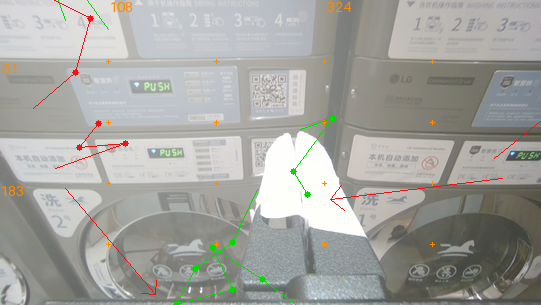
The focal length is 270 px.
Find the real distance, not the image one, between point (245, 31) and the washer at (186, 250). ~56.5 centimetres
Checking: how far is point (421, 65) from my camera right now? ~46.0 centimetres
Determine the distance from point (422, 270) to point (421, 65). ~59.5 centimetres
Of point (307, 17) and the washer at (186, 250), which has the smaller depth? point (307, 17)
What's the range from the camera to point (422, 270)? ~77.0 centimetres
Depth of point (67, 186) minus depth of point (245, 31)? ~14.5 centimetres
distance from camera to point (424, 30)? ~43.2 centimetres
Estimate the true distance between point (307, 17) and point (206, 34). ~16.3 centimetres
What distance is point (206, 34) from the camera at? ~44.0 centimetres
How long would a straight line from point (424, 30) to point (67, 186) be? ~74.6 centimetres
